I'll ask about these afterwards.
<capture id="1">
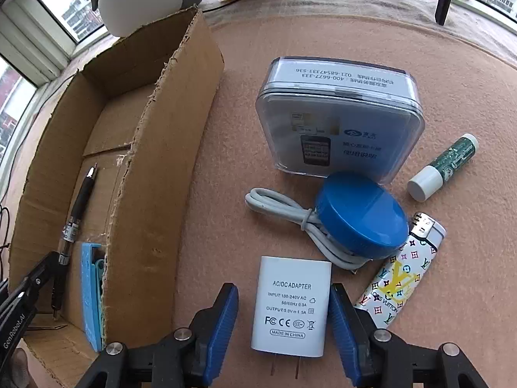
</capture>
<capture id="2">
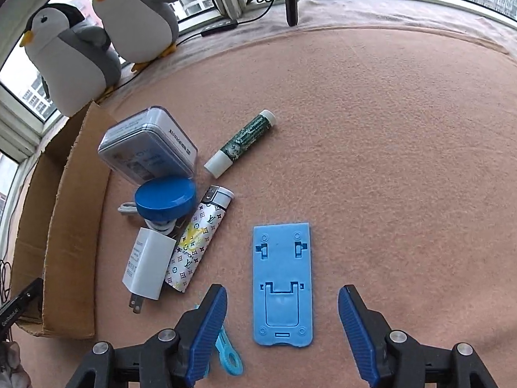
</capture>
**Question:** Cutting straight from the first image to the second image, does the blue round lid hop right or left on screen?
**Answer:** left

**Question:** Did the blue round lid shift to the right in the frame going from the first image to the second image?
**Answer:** no

